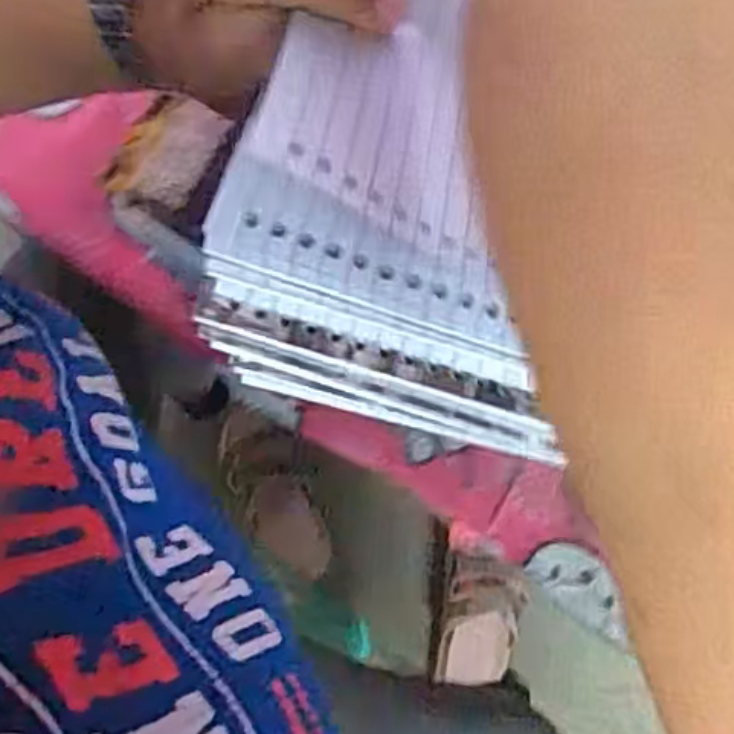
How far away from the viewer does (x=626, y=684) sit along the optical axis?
119.7cm

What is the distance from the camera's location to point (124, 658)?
11.17 inches

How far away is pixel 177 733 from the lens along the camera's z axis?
0.28 meters

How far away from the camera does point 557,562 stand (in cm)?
58.9

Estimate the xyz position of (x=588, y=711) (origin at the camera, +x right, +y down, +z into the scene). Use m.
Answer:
(0.292, 0.437, 1.214)

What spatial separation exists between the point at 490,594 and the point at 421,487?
0.64m

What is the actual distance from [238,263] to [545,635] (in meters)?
1.15

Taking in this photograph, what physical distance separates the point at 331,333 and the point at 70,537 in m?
0.14

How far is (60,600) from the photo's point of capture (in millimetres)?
280

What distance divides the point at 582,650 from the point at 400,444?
0.74m

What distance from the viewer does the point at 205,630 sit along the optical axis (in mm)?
314

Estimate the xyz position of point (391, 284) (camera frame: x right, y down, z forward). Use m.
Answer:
(0.006, -0.019, 0.196)

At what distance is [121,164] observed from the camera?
1.582 feet

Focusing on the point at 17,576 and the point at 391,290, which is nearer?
the point at 391,290

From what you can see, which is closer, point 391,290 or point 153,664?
point 391,290

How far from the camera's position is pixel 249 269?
0.651ft

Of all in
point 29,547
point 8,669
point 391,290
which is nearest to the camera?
point 391,290

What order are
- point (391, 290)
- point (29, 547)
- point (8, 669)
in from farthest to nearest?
1. point (29, 547)
2. point (8, 669)
3. point (391, 290)

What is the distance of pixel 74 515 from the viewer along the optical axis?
1.013 feet

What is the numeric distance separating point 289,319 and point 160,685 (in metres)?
0.14

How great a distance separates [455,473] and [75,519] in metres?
0.33

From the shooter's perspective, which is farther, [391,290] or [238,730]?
[238,730]

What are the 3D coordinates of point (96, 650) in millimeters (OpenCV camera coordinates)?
(-77, 79, 275)
